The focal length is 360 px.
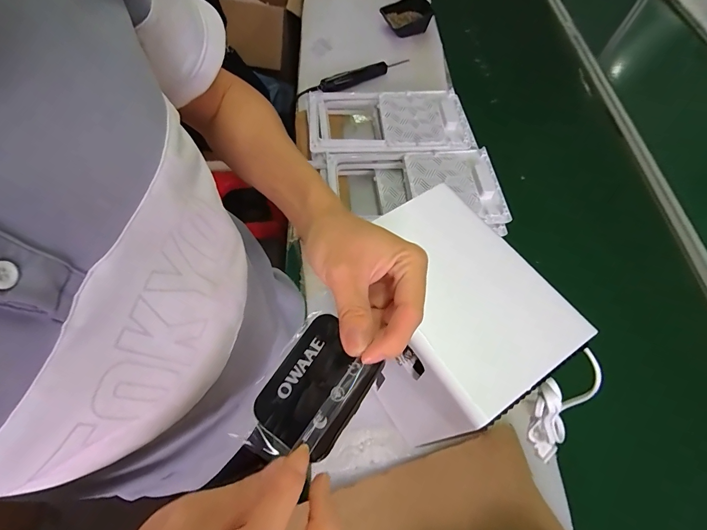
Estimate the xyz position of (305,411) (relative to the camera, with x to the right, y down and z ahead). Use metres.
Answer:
(-0.031, 0.094, 0.231)

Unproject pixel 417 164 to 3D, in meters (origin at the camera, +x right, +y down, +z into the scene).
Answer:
(0.137, -0.217, 0.775)

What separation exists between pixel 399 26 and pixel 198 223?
3.861 feet

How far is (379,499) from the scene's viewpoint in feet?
1.805

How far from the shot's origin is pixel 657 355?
776 mm

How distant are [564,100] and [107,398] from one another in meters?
1.564

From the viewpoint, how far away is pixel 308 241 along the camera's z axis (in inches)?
10.81

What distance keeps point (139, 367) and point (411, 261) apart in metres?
0.184

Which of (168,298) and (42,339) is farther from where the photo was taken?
(168,298)

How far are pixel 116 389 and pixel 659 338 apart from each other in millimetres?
981

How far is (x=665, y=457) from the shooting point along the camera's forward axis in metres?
0.734

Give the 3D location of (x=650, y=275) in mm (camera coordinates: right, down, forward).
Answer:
(654, 23, 794)

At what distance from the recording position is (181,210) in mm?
234

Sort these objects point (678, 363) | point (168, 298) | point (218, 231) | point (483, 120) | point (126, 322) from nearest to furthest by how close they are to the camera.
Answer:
point (126, 322)
point (168, 298)
point (218, 231)
point (678, 363)
point (483, 120)

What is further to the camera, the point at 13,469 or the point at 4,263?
the point at 13,469

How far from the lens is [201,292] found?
10.21 inches

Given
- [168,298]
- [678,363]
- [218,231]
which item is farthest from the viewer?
[678,363]

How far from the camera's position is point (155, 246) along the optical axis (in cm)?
21.8

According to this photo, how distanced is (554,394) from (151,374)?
13.36 inches

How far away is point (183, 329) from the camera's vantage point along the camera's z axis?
24.4 centimetres

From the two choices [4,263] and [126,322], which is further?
[126,322]

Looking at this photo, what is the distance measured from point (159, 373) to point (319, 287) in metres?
0.484

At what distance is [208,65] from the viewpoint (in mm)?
311
